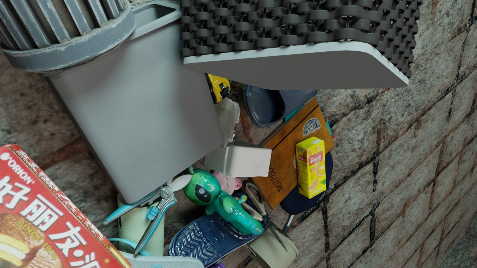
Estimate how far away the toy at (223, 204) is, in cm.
60.6
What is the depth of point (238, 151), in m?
0.562
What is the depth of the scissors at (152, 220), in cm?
51.4
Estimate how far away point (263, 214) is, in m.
0.705
